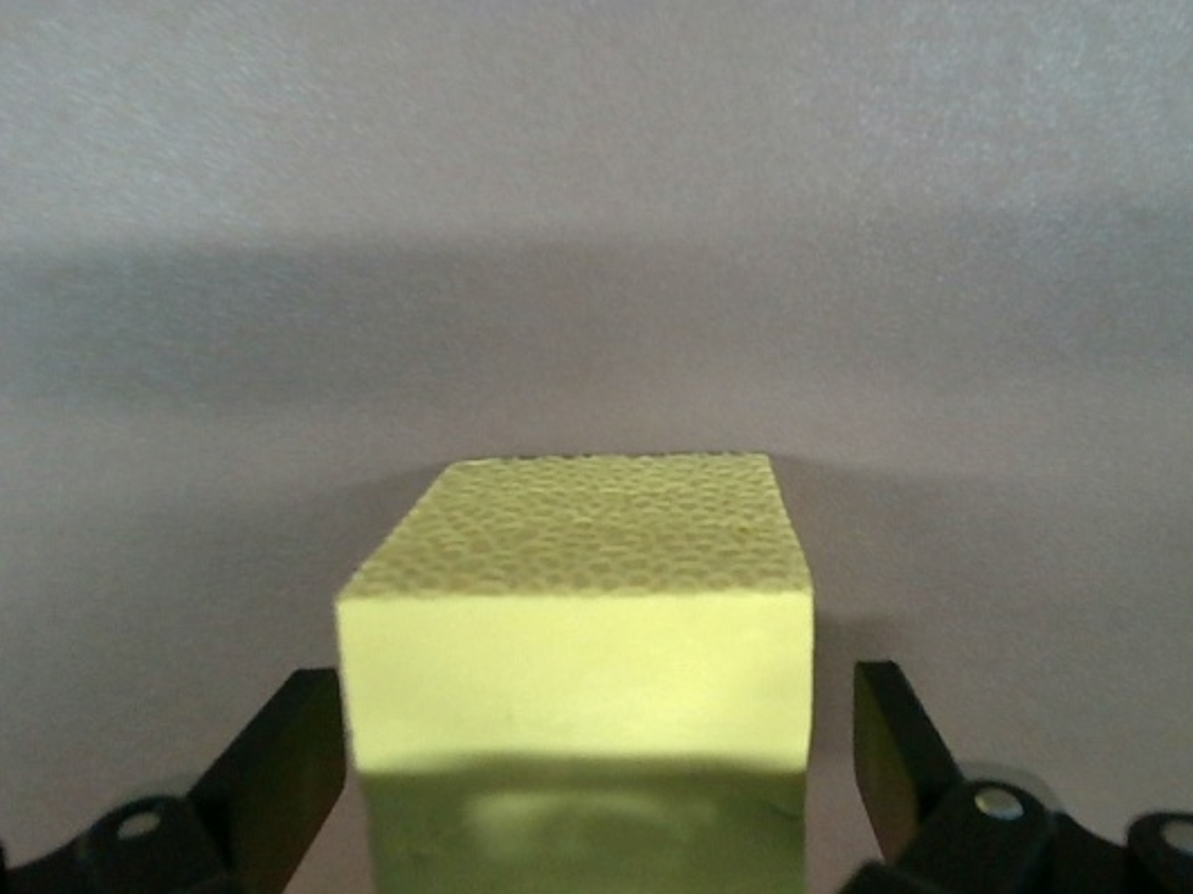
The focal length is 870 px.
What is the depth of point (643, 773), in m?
0.105
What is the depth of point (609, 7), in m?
0.149
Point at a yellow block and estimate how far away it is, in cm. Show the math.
Location: (576, 641)
Endpoints: (344, 673), (809, 673)
Size in pixels = 809 − 344 = 465 px
True size ≈ 5.5 cm
Depth = focal length × true size ÷ size in pixels = 870 × 5.5 ÷ 465 = 10.3 cm
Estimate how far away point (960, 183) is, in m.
0.153
